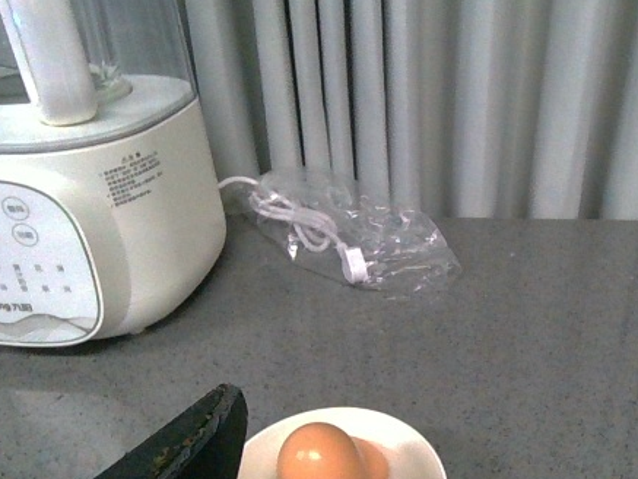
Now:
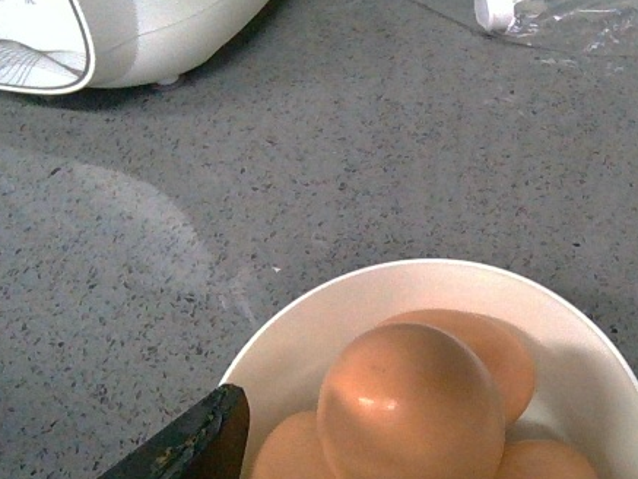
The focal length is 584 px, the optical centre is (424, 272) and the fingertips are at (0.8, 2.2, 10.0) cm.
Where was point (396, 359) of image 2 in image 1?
[314, 436]
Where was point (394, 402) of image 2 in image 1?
[314, 453]
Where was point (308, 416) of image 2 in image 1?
out of view
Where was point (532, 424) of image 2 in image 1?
out of view
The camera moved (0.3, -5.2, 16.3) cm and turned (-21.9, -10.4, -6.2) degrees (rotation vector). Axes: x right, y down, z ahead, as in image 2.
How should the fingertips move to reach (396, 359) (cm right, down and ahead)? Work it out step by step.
Same point in image 1: (314, 436)
Lens distortion: small
Corrected for the turn = (314, 436) rotated by (21.9, 10.4, 6.2) degrees = (420, 201)
Shift in y = 201 - 359 = -158 px
Pixels from centre = 201 - 272 = -71 px
Depth = (focal length * move down - pixels from centre * move ahead) / shift = (584 * (-5.2) - (-71) * 16.3) / (-158) = (-3036.8 - (-1157.3)) / (-158) = -1879.5 / (-158) = 11.9 cm
Right of the camera = (x - centre x) * depth / focal length = (396 - 424) * 11.9 / 584 = -0.6 cm
Down from the camera = (y - centre y) * depth / focal length = (359 - 272) * 11.9 / 584 = 1.8 cm
From the fingertips = (right, down, depth) - fingertips = (-0.6, 1.8, 11.9) - (0.8, 2.2, 10.0) = (-1.4, -0.4, 1.9) cm
Between the fingers? no
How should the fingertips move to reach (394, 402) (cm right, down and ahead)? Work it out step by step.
Same point in image 1: (314, 453)
Lens distortion: small
Corrected for the turn = (314, 453) rotated by (21.9, 10.4, 6.2) degrees = (419, 216)
Shift in y = 216 - 402 = -186 px
Pixels from centre = 216 - 272 = -56 px
Depth = (focal length * move down - pixels from centre * move ahead) / shift = (584 * (-5.2) - (-56) * 16.3) / (-186) = (-3036.8 - (-912.8)) / (-186) = -2124 / (-186) = 11.4 cm
Right of the camera = (x - centre x) * depth / focal length = (394 - 424) * 11.4 / 584 = -0.6 cm
Down from the camera = (y - centre y) * depth / focal length = (402 - 272) * 11.4 / 584 = 2.5 cm
From the fingertips = (right, down, depth) - fingertips = (-0.6, 2.5, 11.4) - (0.8, 2.2, 10.0) = (-1.4, 0.3, 1.4) cm
Between the fingers? maybe
